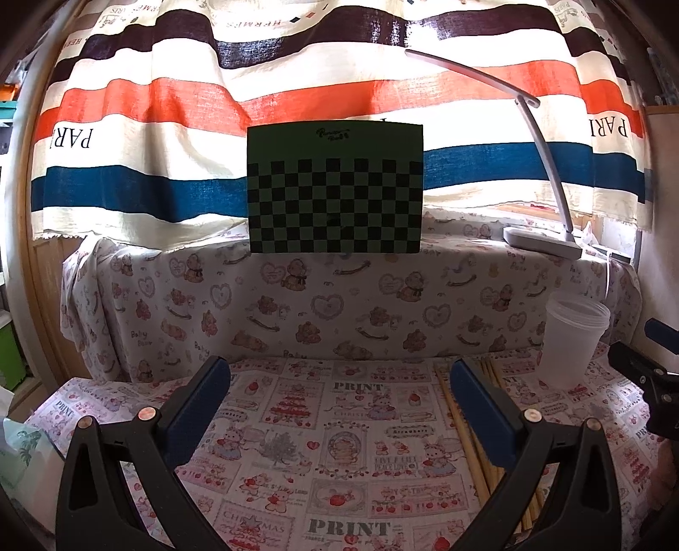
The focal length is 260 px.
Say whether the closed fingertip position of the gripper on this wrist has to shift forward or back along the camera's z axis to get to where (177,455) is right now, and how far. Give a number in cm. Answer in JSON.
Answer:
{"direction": "back", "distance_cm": 7.7}

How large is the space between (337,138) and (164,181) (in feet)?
0.772

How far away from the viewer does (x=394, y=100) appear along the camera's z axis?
34.0 cm

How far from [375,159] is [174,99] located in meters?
0.265

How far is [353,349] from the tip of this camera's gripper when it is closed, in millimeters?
191

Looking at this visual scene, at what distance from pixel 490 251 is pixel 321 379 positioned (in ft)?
0.827

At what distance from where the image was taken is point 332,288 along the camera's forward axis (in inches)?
11.36

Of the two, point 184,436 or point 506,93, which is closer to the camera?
point 184,436

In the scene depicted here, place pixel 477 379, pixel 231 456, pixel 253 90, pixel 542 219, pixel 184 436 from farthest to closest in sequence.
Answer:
pixel 542 219
pixel 253 90
pixel 231 456
pixel 477 379
pixel 184 436

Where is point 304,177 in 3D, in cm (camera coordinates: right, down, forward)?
(-3.2, -10.0, 23.1)

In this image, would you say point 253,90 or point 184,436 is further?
point 253,90

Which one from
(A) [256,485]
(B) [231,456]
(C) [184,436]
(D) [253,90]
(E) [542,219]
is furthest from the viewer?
(E) [542,219]

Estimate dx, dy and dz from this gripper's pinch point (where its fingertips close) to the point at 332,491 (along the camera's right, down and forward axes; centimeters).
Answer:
(-0.4, 11.7, 1.5)

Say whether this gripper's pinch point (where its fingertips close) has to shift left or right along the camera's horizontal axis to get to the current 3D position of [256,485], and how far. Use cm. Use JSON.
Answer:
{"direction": "left", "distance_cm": 6.1}

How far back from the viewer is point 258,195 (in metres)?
0.237

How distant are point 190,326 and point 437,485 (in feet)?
1.105

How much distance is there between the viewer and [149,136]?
0.245 metres

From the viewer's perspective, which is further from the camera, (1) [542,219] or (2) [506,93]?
(1) [542,219]

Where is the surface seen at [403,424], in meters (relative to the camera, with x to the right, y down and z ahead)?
(0.061, 0.132, 0.213)

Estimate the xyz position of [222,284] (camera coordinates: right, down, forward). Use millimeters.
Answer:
(-139, 2, 291)

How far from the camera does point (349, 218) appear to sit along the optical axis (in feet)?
0.802

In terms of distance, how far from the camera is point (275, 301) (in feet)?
0.971

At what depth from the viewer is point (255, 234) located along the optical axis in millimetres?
251

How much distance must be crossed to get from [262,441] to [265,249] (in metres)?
0.185

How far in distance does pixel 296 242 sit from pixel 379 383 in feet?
0.582

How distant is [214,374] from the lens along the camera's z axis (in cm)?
8.6

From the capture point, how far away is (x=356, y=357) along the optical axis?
1.048 ft
